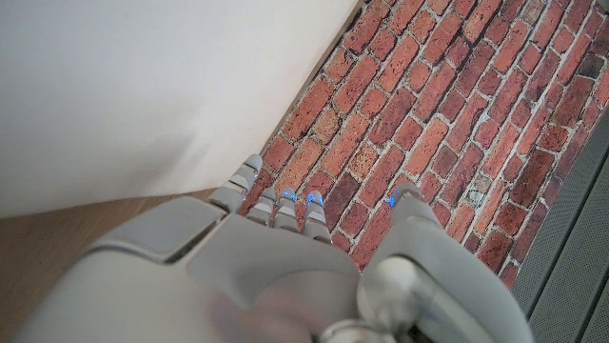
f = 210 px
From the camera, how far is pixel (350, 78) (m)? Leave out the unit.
0.612

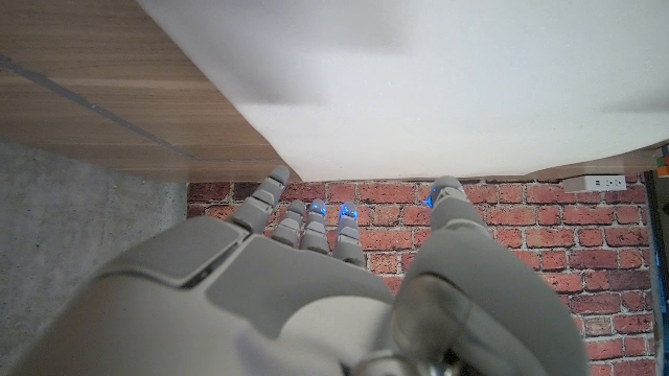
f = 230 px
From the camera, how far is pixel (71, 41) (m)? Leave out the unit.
0.165

